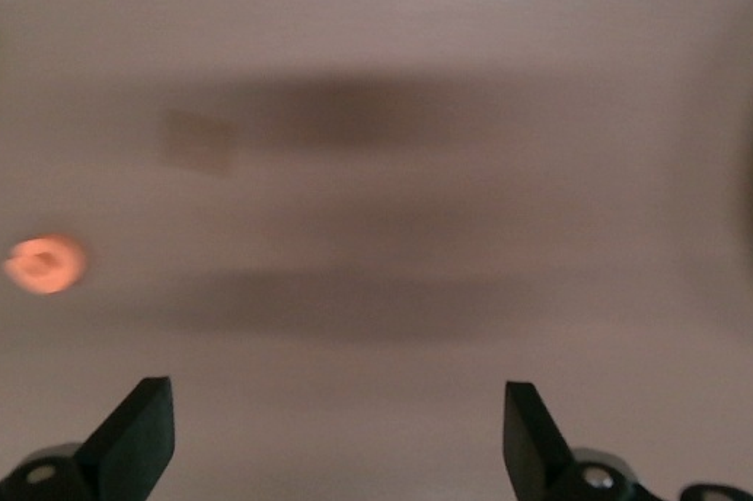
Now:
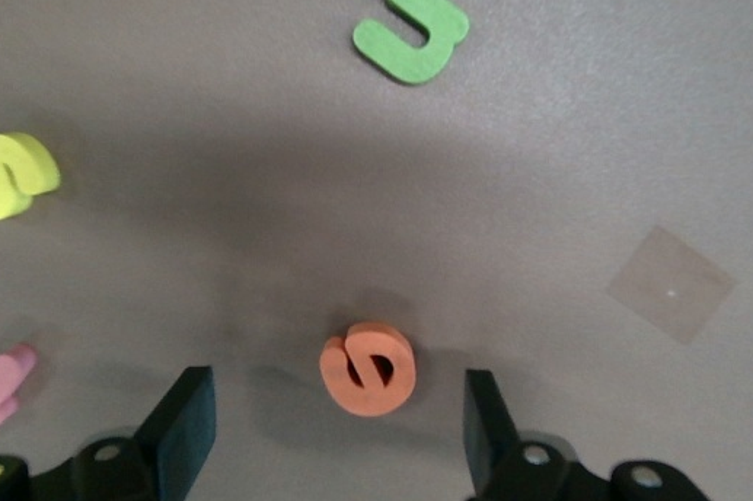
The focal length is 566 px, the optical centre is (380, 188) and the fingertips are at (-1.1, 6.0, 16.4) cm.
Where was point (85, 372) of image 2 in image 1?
out of view
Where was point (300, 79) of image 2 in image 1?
out of view
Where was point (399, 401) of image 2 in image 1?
[68, 276]
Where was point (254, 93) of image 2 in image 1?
out of view
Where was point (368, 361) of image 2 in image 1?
[35, 259]
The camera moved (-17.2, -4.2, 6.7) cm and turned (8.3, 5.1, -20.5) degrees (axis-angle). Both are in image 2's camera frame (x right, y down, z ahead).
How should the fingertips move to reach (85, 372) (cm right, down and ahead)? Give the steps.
Same point in image 1: out of view, so can't triangulate
Estimated depth ≈ 16.7 cm
Right of the camera = (x − centre x) × depth ÷ focal length = (85 − 380) × 16.7 ÷ 566 = -8.7 cm
Down from the camera = (y − centre y) × depth ÷ focal length = (372 − 188) × 16.7 ÷ 566 = 5.4 cm
Offset = (right, down, depth) − fingertips = (-8.7, 5.4, 16.7) − (-1.1, 6.0, 16.4) = (-7.6, -0.6, 0.3) cm
Is that point where the fingertips would close? no
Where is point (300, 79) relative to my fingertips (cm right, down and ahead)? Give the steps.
Same point in image 1: out of view, so can't triangulate
Estimated depth ≈ 15.3 cm
Right of the camera = (x − centre x) × depth ÷ focal length = (300 − 380) × 15.3 ÷ 566 = -2.2 cm
Down from the camera = (y − centre y) × depth ÷ focal length = (79 − 188) × 15.3 ÷ 566 = -2.9 cm
Offset = (right, down, depth) − fingertips = (-2.2, -2.9, 15.3) − (-1.1, 6.0, 16.4) = (-1.1, -8.9, -1.1) cm
Is that point where the fingertips would close? no
